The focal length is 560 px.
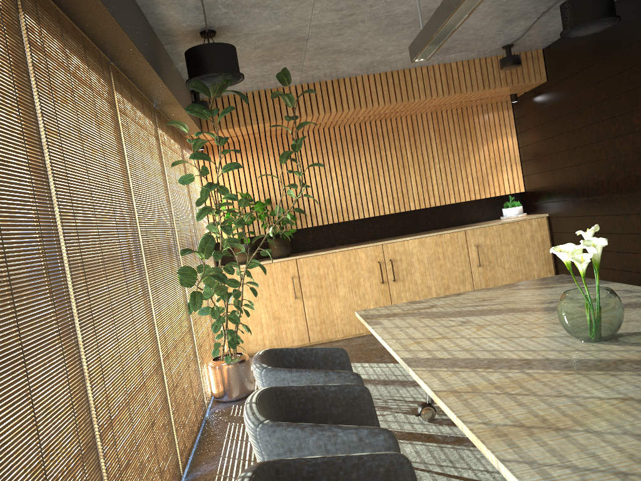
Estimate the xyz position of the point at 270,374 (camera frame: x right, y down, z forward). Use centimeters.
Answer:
(-29, 77, 318)

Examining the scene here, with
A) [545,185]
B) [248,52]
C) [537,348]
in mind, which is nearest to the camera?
[537,348]

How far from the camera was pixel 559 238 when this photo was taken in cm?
784

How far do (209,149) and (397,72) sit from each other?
2944 millimetres

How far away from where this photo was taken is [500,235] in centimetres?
800

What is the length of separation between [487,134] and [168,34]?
5445 millimetres

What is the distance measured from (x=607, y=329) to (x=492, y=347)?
0.54 m

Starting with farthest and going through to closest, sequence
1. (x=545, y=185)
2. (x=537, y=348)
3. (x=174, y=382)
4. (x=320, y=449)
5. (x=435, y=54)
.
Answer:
(x=545, y=185)
(x=435, y=54)
(x=174, y=382)
(x=537, y=348)
(x=320, y=449)

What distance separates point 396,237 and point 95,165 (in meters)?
5.72

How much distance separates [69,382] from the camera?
234 cm

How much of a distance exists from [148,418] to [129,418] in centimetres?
38

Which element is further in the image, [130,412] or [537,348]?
[130,412]

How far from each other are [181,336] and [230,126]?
10.6ft

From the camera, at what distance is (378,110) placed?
24.8ft

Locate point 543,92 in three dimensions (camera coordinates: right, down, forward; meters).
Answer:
(3.06, -2.03, 7.62)

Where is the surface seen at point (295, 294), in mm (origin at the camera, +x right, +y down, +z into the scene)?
(-346, 750, 7776)

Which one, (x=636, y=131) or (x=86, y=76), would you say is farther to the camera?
(x=636, y=131)

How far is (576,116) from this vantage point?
6.91 metres

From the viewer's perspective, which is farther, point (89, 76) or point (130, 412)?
point (89, 76)

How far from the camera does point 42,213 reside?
236 cm

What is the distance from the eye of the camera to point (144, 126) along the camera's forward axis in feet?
15.6

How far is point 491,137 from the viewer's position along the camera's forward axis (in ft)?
28.2

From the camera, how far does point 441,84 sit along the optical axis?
7.39 m
